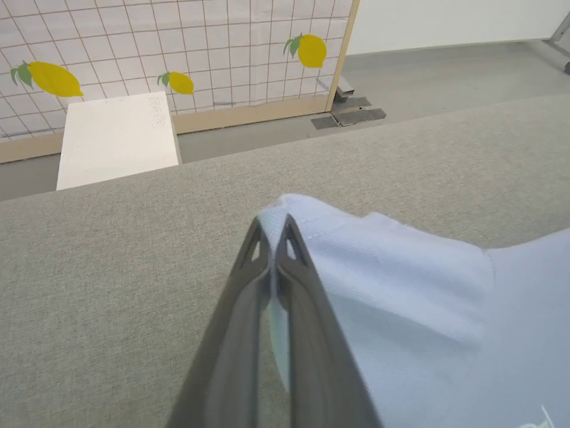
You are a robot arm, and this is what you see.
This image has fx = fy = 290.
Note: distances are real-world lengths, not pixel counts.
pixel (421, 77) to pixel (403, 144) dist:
96 cm
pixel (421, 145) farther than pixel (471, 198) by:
5 cm
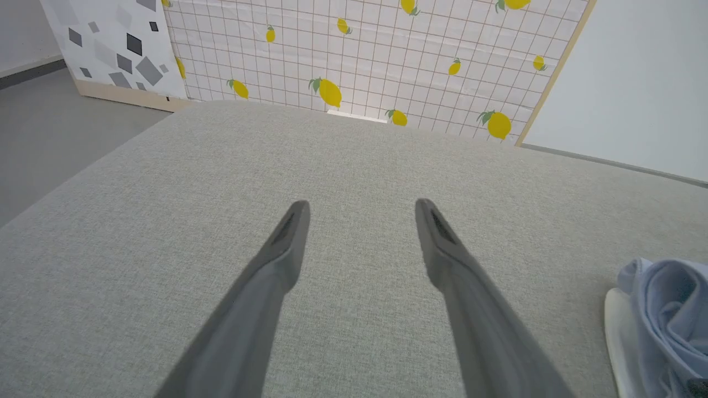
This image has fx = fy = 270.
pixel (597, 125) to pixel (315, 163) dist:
123 cm
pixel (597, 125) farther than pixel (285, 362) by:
84 cm
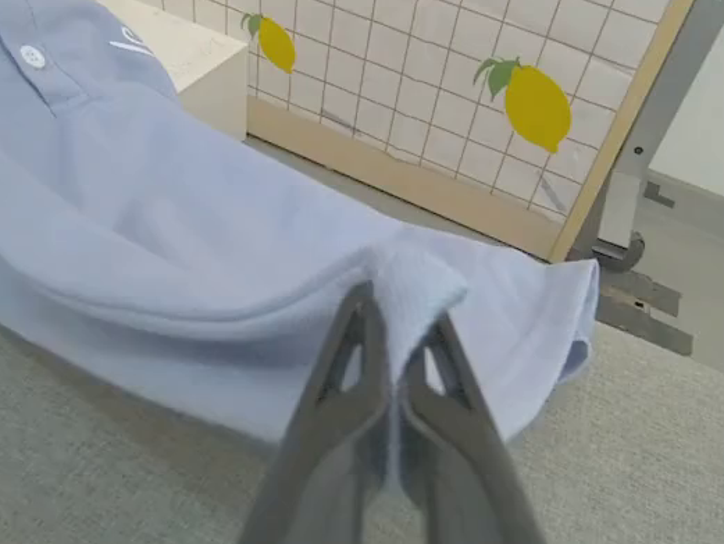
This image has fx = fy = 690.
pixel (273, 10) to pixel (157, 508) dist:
72 cm
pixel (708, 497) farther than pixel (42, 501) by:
5 cm
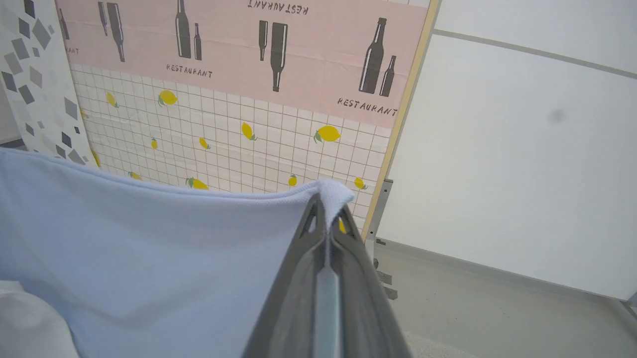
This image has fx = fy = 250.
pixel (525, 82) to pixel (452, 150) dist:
29 cm
